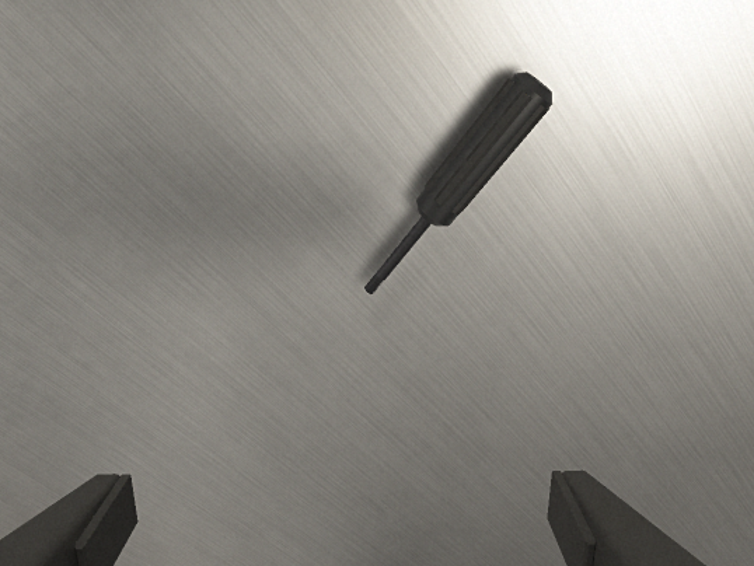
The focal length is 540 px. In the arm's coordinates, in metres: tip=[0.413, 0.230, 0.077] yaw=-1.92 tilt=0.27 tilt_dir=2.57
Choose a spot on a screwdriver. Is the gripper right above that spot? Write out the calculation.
Screwdriver: at (474, 161)
Going straight down, the gripper lands at: (375, 216)
Error right in the picture ≈ 0.038 m
Error up in the picture ≈ 0.033 m
Picture right, in the arm's axes = (cos(yaw), sin(yaw)) = (cos(-1.92), sin(-1.92)) = (-0.342, -0.940)
Picture up, in the arm's axes = (-sin(yaw), cos(yaw)) = (0.940, -0.342)
Move = error right × picture right + error up × picture up = 0.038 × (-0.342, -0.940) + 0.033 × (0.940, -0.342) = (0.018, -0.047) m
New position = tip + move = (0.413, 0.230) + (0.018, -0.047) = (0.431, 0.183) m
Distance to move = √(0.018² + (-0.047)²) = 0.050 m
Lined up (within 0.02 m)? 0.050 ≥ 0.02, so no
